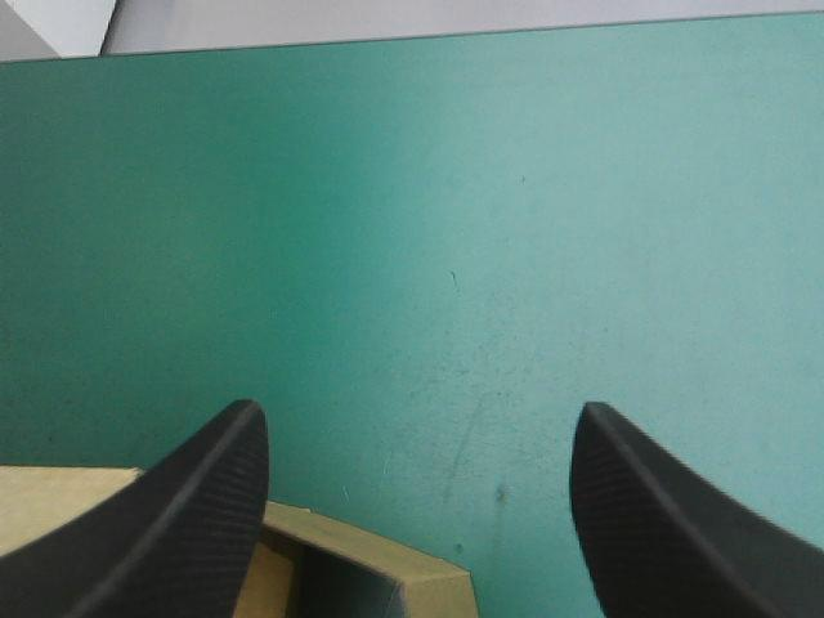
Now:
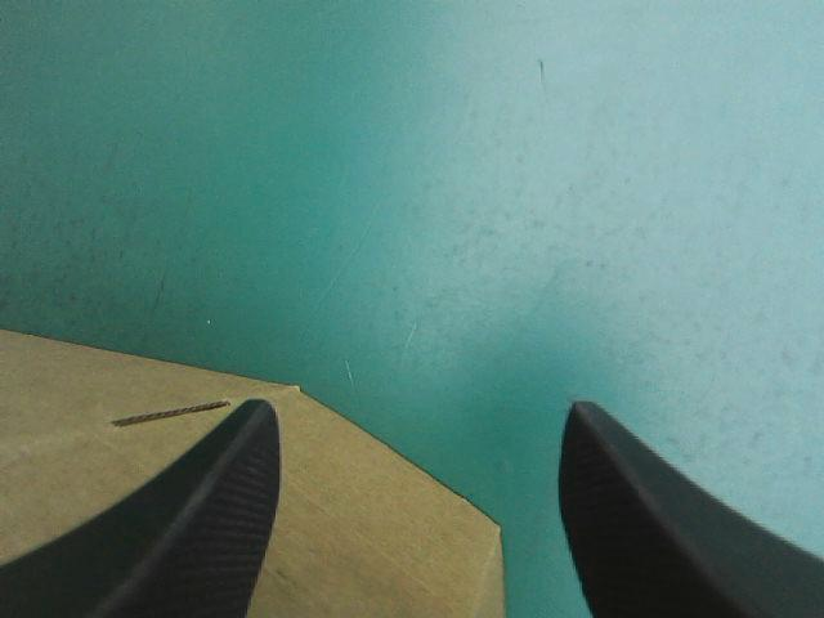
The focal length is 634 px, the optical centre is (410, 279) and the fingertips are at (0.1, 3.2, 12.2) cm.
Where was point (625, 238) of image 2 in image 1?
[517, 375]
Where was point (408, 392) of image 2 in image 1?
[389, 500]
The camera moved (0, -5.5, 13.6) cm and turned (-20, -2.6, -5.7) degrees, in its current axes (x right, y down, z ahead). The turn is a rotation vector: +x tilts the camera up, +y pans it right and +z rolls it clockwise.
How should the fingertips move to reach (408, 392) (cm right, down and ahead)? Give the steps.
In image 1: (389, 500)
Lens distortion: small
Corrected for the turn = (389, 500) rotated by (20, 2.6, 5.7) degrees = (408, 269)
Parallax in y = 269 - 392 = -123 px
Pixels from centre = 269 - 279 = -10 px
Depth = (focal length * move down - pixels from centre * move ahead) / parallax = (634 * (-5.5) - (-10) * 13.6) / (-123) = (-3487 - (-136)) / (-123) = -3351 / (-123) = 27.2 cm
Right of the camera = (x - centre x) * depth / focal length = (408 - 410) * 27.2 / 634 = -0.1 cm
Down from the camera = (y - centre y) * depth / focal length = (392 - 279) * 27.2 / 634 = 4.8 cm
Offset = (right, down, depth) - fingertips = (-0.1, 4.8, 27.2) - (0.1, 3.2, 12.2) = (-0.2, 1.6, 15.0) cm
If I closed now, would that point be between the fingertips? no
